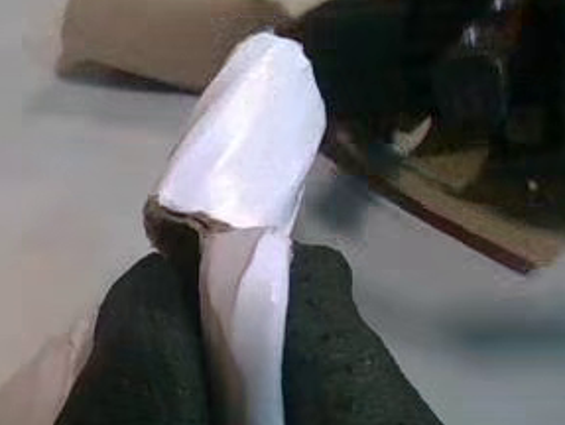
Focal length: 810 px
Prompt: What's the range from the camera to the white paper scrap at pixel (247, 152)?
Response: It's about 84 millimetres away.

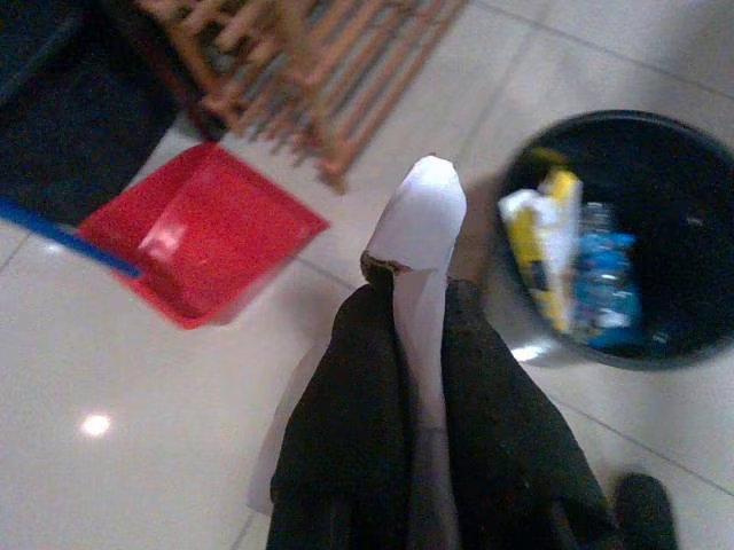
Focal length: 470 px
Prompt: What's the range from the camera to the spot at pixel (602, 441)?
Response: It's about 628 millimetres away.

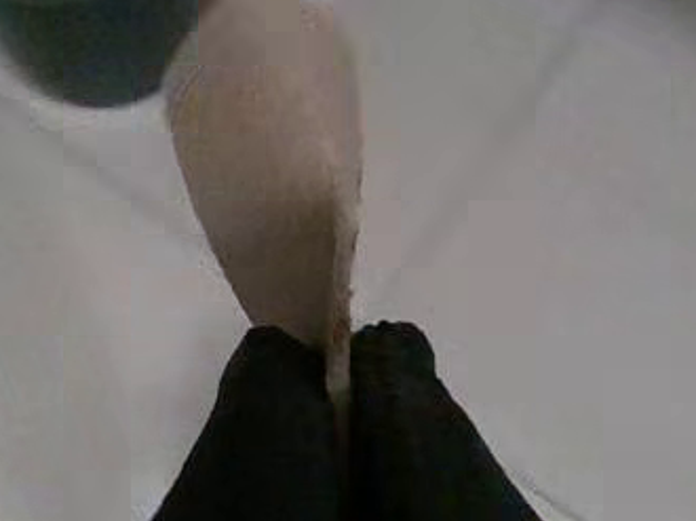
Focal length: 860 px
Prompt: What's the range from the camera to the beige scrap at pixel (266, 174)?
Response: It's about 101 millimetres away.

